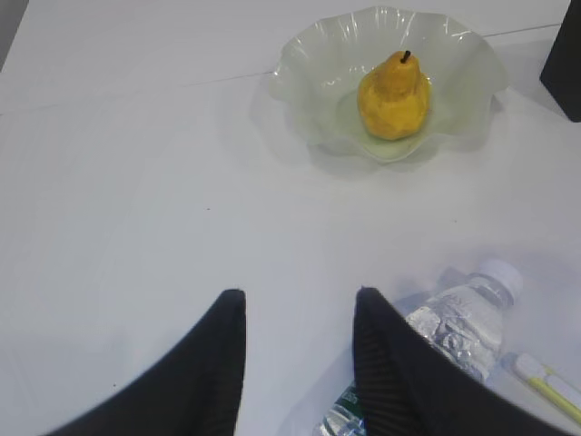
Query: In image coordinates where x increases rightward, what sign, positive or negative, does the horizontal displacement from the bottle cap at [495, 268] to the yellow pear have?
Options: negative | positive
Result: negative
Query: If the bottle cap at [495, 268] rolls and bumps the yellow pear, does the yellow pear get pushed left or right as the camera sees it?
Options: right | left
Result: left
